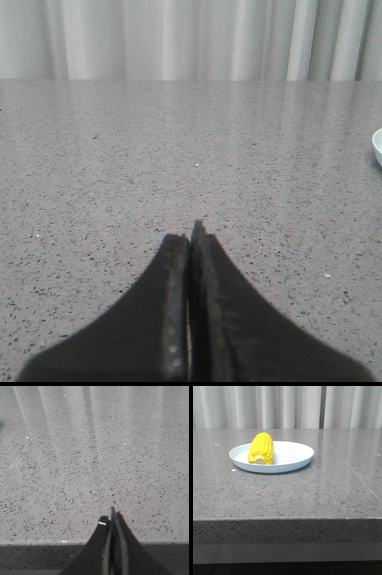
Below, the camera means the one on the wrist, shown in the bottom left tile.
camera-to-surface at (151, 534) distance (cm) = 17.0
the surface at (171, 567) depth estimate (cm) = 17.3
the surface at (132, 560) vs the surface at (154, 450) nearer = surface at (132, 560)
the surface at (10, 426) distance from lens (cm) = 39.1
sensor-to-surface at (165, 453) distance (cm) = 26.4
Euclidean distance the surface at (7, 501) to the surface at (10, 426) (cm) = 21.5
